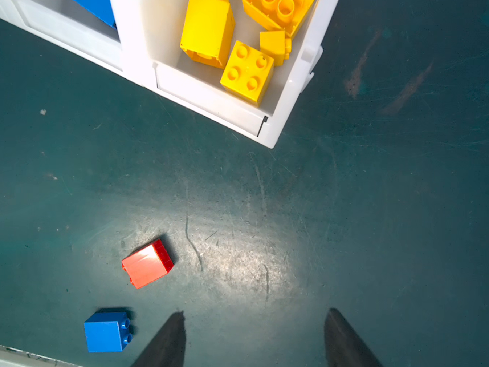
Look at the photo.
To get closer to the loose blue brick seen at (105, 331), which way should the gripper slide sideways in the camera's view, right or left?
Answer:
Left.
In a 180-degree rotated copy of this photo, is the gripper to the left of the loose blue brick seen at (105, 331)?
Answer:
Yes.
Scanning sideways across the image, starting from which edge, right or left, would the loose red brick seen at (147, 264) turn up later?
Answer:
Right.
